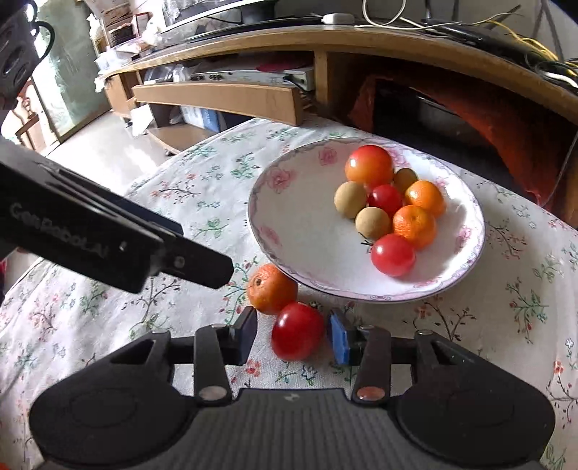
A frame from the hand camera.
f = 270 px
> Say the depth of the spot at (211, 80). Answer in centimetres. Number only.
45.6
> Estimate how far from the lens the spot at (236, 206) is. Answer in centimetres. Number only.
24.6
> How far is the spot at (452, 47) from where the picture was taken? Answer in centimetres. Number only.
17.9
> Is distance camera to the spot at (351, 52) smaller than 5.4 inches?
Nope.
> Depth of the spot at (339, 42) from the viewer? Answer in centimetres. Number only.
23.8
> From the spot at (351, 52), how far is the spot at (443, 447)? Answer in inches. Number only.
14.7
